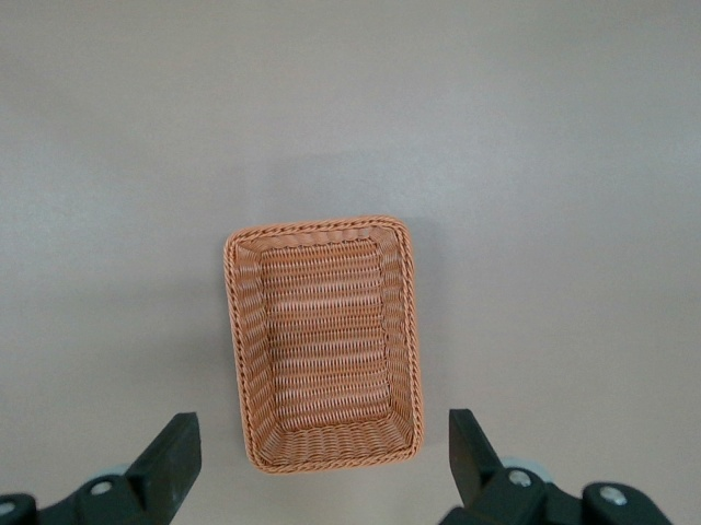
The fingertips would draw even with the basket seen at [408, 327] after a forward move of 394 millimetres.
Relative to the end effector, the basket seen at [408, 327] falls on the right.
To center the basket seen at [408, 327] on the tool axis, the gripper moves 87 millimetres right and 71 millimetres down.
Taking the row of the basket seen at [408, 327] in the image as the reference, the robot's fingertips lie below it.
